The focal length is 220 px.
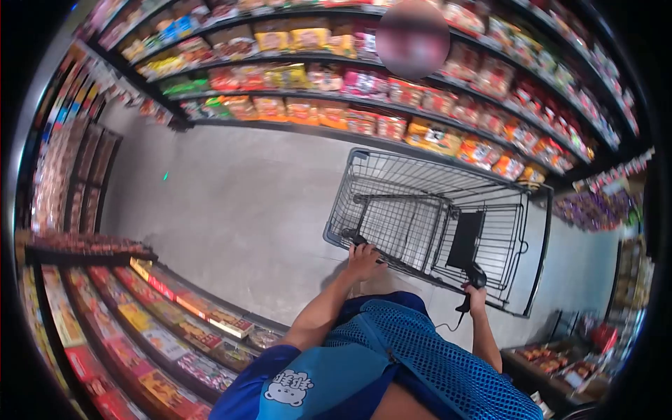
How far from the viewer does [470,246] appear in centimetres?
75.3

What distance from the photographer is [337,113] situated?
4.176 feet

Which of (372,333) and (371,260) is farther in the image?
(371,260)

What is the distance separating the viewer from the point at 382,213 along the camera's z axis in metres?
1.00

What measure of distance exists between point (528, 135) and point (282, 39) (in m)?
1.33

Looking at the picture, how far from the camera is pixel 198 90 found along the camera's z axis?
1.12 metres

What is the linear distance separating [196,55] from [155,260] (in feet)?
5.56

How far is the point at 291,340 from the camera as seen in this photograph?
0.30 m

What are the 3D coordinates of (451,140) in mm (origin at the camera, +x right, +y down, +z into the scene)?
(756, -423, 1180)

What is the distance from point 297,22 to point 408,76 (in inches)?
21.20

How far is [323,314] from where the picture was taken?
1.317ft

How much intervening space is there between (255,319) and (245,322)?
0.10 meters

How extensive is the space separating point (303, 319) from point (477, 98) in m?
1.14

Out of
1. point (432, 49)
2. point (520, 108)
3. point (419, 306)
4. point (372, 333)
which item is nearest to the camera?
point (372, 333)

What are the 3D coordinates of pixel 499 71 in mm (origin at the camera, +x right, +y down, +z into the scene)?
(701, -570, 556)

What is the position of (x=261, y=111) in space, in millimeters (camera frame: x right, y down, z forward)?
(-525, -688, 1382)

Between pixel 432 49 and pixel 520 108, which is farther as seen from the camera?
pixel 520 108

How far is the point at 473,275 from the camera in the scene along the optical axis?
52.9cm

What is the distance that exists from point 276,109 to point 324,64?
55.5 centimetres

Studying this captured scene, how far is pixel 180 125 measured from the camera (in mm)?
1659

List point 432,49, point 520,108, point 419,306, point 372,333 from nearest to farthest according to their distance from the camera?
1. point 372,333
2. point 419,306
3. point 432,49
4. point 520,108

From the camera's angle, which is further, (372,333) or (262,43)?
(262,43)

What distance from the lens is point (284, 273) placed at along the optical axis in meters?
1.46
